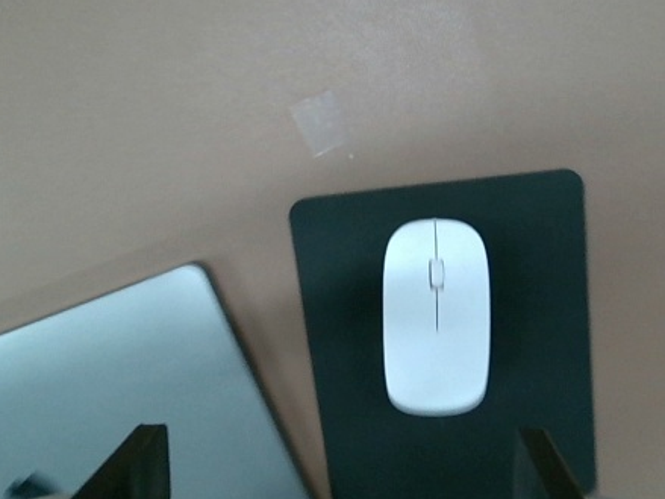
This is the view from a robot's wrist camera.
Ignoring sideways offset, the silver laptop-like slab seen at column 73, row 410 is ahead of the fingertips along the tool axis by 169 millimetres.
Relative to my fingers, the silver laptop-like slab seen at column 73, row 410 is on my left.
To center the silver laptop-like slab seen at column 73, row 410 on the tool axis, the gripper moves 168 millimetres left and 64 millimetres down.
